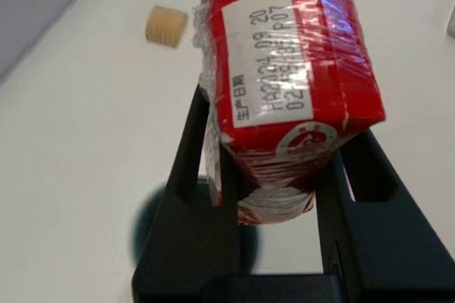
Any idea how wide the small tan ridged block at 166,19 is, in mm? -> Best guess: 34 mm.
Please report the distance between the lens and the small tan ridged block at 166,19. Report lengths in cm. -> Roughly 38.2 cm from the viewpoint.
